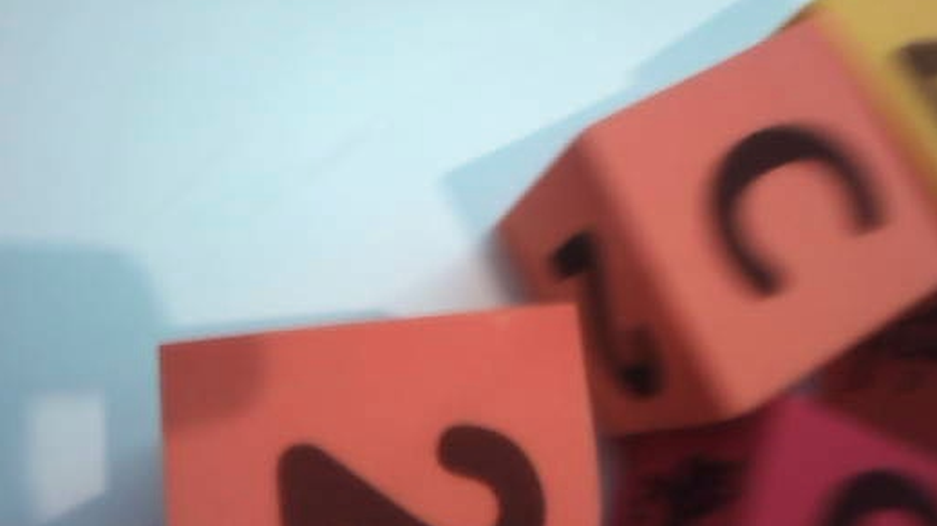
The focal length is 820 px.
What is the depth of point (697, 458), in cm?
13.9
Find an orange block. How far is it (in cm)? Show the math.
Position in the image: (382, 483)
Endpoints: (169, 511), (597, 488)
Span in pixels = √((597 - 169)² + (511 - 488)²) = 429 px
Physical span ≈ 4.7 cm
Depth = focal length × physical span / span in pixels = 820 × 4.7 / 429 = 9.0 cm
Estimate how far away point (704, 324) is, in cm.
12.3
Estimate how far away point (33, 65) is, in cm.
15.9
